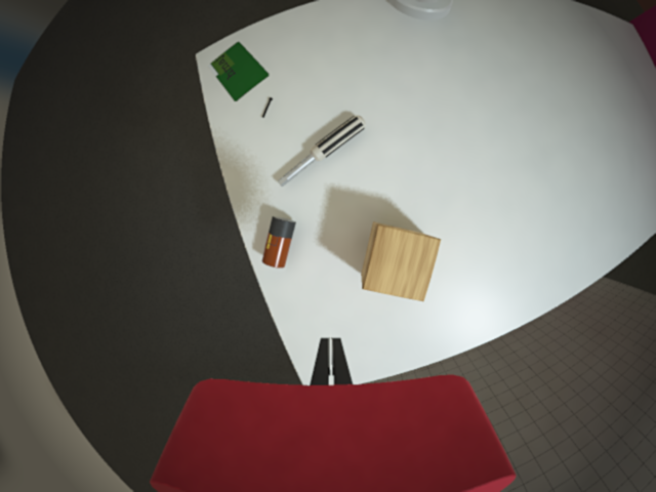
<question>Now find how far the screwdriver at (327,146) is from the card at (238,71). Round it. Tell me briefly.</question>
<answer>Approximately 7 inches.</answer>
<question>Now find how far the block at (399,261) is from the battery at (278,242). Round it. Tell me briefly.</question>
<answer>Approximately 5 inches.</answer>
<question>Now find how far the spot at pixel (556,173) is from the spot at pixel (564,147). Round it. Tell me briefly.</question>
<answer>Approximately 2 inches.</answer>
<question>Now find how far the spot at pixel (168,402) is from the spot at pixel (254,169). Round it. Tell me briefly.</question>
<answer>Approximately 68 inches.</answer>
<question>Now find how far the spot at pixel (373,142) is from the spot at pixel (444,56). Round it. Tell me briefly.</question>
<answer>Approximately 6 inches.</answer>
